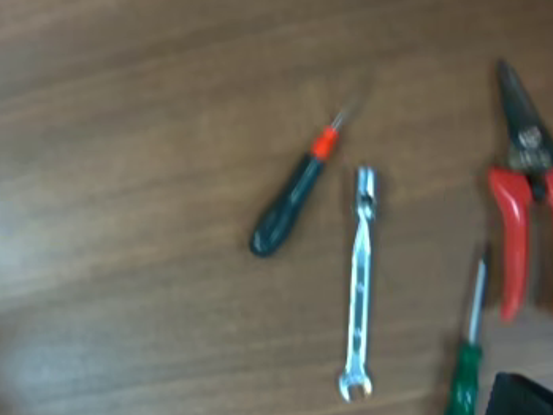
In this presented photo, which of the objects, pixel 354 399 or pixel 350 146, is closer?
pixel 354 399

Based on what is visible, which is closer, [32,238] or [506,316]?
[506,316]

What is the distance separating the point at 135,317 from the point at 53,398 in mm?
80

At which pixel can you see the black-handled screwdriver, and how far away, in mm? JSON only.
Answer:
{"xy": [287, 200], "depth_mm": 341}

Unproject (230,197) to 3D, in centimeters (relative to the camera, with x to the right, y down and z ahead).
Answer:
(-3.3, -0.7, 36.2)

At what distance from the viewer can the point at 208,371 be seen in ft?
1.120

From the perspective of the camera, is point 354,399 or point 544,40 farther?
point 544,40

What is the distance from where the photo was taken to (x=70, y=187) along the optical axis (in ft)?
1.218

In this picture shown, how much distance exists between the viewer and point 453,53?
0.369 meters

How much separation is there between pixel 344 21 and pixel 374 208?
0.142m

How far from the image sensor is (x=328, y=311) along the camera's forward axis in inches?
13.51

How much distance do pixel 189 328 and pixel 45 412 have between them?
0.117m

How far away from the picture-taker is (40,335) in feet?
1.159

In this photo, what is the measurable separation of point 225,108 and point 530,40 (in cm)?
21.6

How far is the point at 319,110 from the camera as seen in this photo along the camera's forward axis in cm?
36.8

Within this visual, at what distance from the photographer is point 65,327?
35.3 centimetres

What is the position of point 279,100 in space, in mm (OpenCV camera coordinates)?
(2, -77, 372)

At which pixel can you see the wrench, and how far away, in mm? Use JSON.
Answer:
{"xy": [358, 285], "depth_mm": 342}

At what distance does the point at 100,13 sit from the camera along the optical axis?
39.5cm
